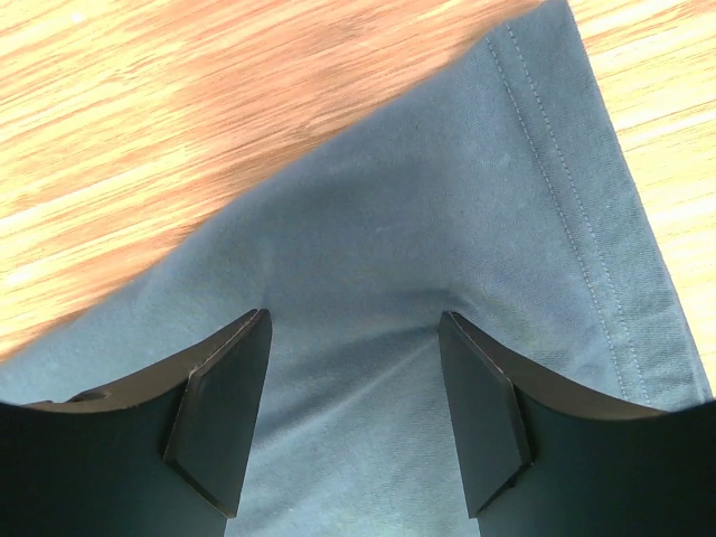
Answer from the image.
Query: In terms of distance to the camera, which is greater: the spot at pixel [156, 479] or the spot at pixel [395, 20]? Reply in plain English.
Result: Ranking the spot at pixel [156, 479] and the spot at pixel [395, 20] by depth, the farther comes out as the spot at pixel [395, 20].
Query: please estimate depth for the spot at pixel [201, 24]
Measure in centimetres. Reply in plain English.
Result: The range from the camera to the spot at pixel [201, 24] is 13.1 cm.
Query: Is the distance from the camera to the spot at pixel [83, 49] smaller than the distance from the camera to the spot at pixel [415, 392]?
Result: Yes.
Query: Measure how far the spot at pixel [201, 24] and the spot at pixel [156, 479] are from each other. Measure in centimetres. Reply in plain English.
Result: The vector from the spot at pixel [201, 24] to the spot at pixel [156, 479] has a length of 12.5 cm.
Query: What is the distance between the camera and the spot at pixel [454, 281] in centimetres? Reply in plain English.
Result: The spot at pixel [454, 281] sits 15.1 cm from the camera.
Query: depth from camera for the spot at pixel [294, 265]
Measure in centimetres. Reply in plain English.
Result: Relative to the camera, the spot at pixel [294, 265] sits at a depth of 15.1 cm.
